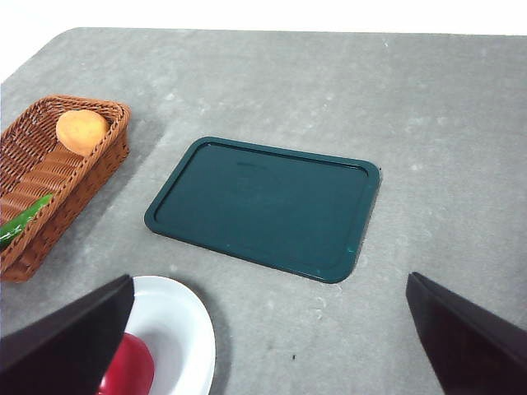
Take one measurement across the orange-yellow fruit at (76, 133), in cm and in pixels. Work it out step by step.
Physical size ≈ 6.0 cm
Edge pixels: (67, 147), (91, 111)
Size in pixels = √((91 - 67)² + (147 - 111)²) = 43 px
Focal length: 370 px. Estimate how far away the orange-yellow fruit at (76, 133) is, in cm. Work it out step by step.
Distance from the camera = focal length × physical size / size in pixels = 370 × 6.0 / 43 = 51.6 cm
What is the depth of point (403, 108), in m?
0.498
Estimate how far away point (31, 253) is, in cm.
43.7
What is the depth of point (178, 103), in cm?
60.8
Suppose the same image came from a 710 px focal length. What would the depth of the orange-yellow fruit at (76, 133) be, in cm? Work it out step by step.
Distance from the camera = focal length × physical size / size in pixels = 710 × 6.0 / 43 = 99.1 cm
